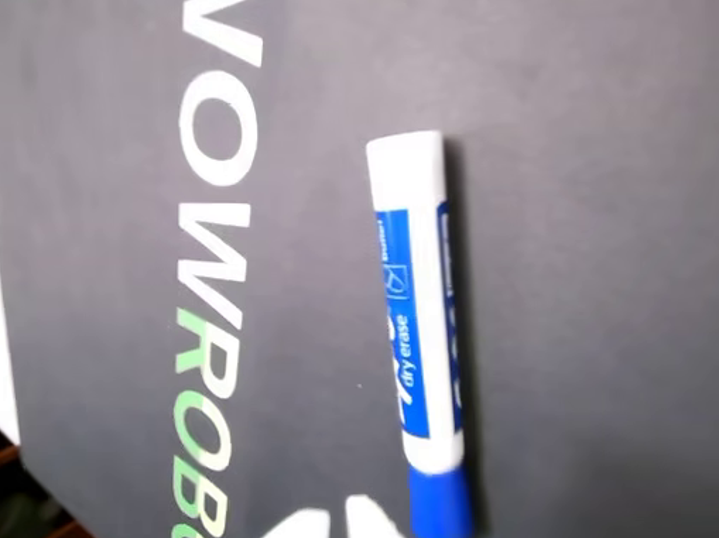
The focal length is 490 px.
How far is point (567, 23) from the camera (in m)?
0.106
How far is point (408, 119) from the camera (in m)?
0.133
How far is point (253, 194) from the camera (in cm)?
17.3
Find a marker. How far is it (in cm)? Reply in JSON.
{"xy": [406, 161], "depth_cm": 12.0}
